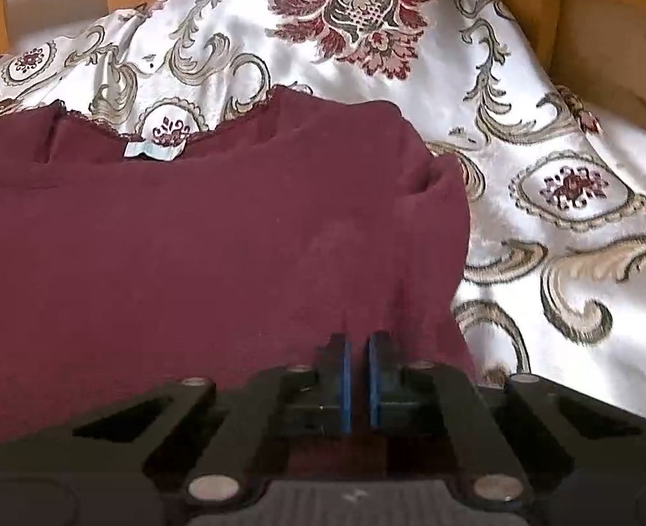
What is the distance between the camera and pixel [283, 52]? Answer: About 0.361 m.
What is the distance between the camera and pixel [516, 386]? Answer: About 0.084 m.
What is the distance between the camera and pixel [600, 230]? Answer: About 0.191 m.
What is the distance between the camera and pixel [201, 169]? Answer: About 0.279 m.
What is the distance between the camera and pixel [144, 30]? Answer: About 0.430 m.
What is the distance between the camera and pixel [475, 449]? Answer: About 0.064 m.
